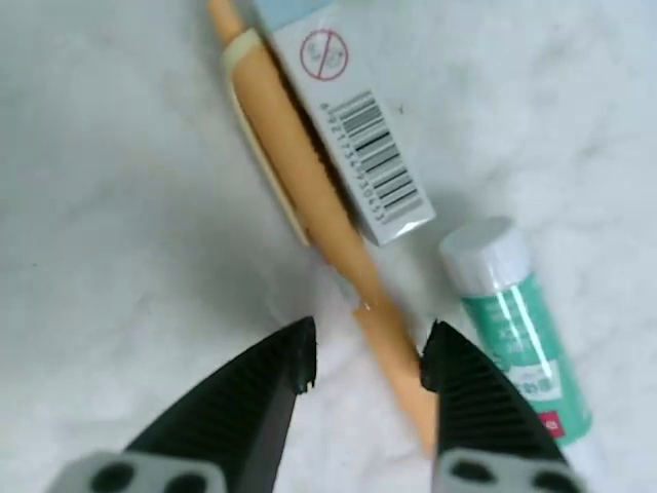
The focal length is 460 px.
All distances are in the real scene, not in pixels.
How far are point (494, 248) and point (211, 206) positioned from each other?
80mm

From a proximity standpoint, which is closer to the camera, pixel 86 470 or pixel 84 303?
pixel 86 470

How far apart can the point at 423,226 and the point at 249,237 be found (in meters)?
0.054

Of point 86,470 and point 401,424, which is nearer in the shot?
point 86,470

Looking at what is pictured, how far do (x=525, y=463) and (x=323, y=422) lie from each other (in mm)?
86

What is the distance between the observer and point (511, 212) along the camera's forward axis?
14.9 centimetres

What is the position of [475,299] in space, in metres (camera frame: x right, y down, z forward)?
(0.039, 0.015, 0.131)

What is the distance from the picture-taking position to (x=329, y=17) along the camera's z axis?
0.113 metres

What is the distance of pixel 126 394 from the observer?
0.142 m

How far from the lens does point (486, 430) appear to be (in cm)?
9.0

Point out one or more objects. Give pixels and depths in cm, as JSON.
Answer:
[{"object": "small box", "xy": [354, 127], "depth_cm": 12.0}, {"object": "glue stick", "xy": [513, 319], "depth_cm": 12.9}, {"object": "table", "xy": [104, 205], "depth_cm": 12.9}, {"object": "pen", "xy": [309, 196], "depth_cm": 12.7}]

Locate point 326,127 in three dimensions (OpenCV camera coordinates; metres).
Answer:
(-0.003, -0.030, 0.119)

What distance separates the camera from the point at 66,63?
120 millimetres

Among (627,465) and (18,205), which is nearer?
(18,205)

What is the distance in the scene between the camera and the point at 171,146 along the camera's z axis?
129 millimetres

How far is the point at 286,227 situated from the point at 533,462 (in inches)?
3.45

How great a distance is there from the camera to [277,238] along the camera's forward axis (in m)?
0.139

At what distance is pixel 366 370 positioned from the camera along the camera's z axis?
15.4cm
